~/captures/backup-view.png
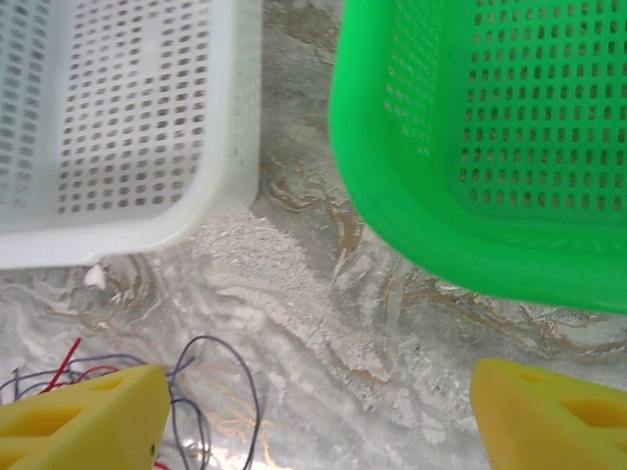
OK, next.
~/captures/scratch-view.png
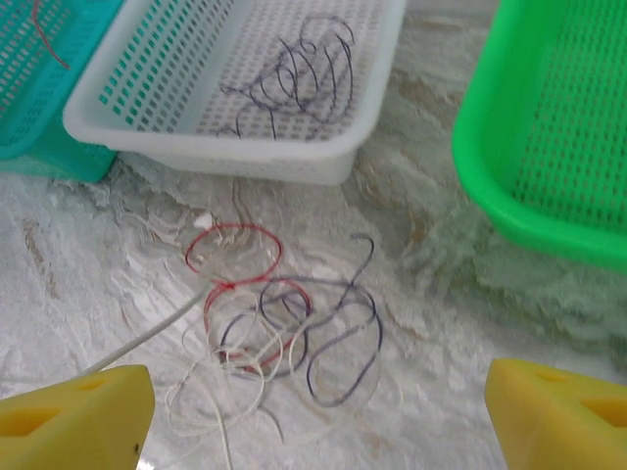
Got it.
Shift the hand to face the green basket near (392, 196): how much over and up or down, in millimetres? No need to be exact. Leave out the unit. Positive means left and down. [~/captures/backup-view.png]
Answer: -25, -28
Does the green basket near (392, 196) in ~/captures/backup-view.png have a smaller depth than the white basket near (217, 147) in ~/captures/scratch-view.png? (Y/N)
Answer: Y
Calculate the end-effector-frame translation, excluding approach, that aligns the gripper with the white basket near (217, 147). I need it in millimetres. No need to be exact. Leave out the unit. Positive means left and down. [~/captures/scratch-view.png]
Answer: +67, -15
